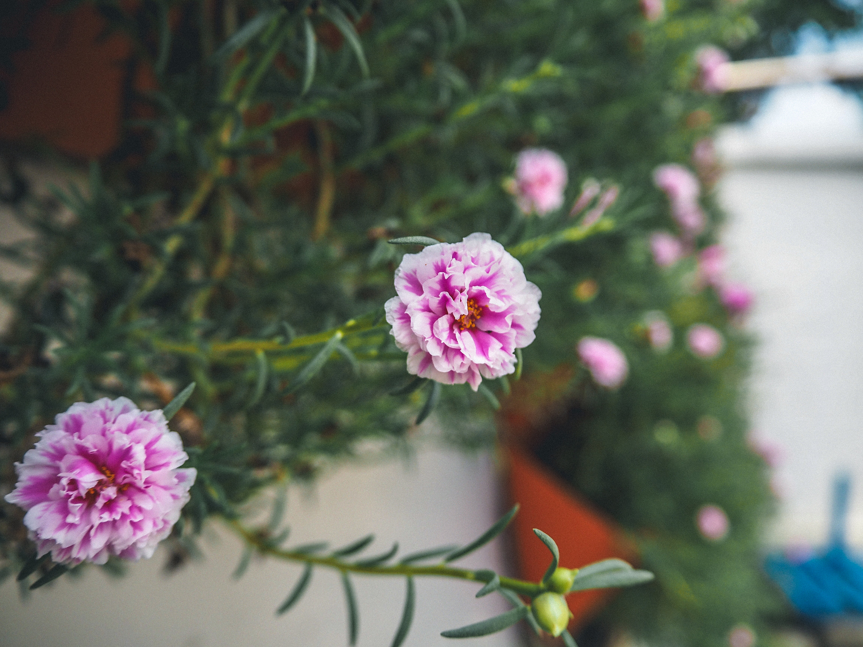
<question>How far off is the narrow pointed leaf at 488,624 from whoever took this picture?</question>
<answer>It's roughly 15.0 cm from the lens.</answer>
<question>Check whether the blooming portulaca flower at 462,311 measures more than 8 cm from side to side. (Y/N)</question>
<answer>N</answer>
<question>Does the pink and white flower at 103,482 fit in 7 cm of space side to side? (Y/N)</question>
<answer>Y</answer>
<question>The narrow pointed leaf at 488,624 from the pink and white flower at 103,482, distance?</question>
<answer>Estimated: 9.3 cm.</answer>
